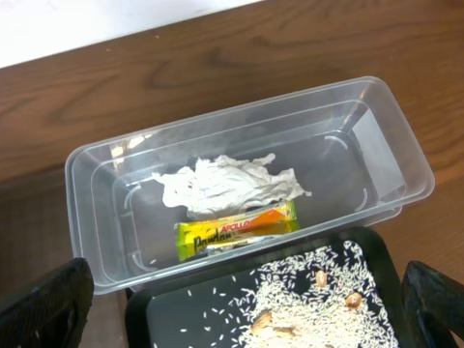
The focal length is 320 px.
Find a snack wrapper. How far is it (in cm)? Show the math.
Location: (224, 233)
Opposite edges: (177, 242), (296, 215)
Span in pixels = √((296 − 177)² + (242 − 215)²) = 122 px
Real span ≈ 13.4 cm
Depth = focal length × real span / span in pixels = 320 × 13.4 / 122 = 35.1 cm
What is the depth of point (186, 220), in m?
0.365
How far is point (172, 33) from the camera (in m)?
0.465
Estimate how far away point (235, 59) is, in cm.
45.3
